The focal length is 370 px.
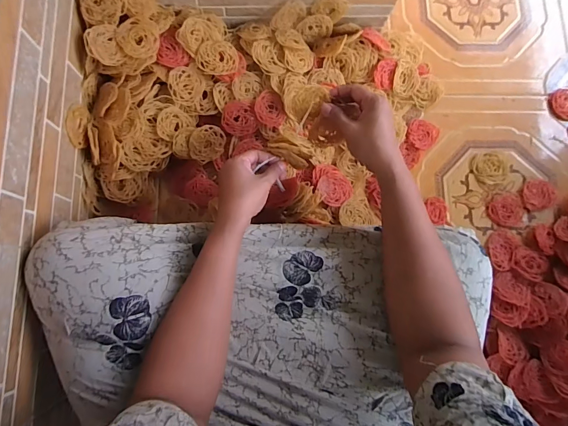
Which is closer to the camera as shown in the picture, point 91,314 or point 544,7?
point 91,314

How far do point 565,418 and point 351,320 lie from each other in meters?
0.399

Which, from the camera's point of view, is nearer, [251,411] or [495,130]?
[251,411]

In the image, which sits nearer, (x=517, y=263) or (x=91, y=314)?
(x=91, y=314)

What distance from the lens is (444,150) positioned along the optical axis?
2.257 feet

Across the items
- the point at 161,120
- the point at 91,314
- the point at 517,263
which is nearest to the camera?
the point at 91,314

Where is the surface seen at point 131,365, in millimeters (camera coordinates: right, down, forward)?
(-168, 168, 400)

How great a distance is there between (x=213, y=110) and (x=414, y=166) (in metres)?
0.362

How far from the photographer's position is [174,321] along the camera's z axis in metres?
0.395

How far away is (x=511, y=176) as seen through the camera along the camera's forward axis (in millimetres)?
688

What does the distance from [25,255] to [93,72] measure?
0.308 metres

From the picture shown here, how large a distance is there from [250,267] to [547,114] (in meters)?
0.632

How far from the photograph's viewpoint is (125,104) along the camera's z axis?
546mm

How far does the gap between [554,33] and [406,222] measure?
0.603 metres

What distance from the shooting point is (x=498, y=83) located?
2.360 feet

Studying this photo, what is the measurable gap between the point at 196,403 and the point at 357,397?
19.3cm

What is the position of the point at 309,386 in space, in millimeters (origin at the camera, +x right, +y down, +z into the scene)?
(30, 210, 451)

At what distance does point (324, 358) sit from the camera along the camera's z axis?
460 mm

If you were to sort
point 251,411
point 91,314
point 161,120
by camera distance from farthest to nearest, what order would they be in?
point 161,120 > point 251,411 > point 91,314

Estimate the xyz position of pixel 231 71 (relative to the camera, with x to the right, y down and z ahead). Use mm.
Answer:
(-85, -225, 588)

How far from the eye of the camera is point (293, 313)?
47.2 cm

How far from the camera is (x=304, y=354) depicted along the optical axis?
46.1cm

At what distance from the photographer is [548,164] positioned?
70.0 centimetres
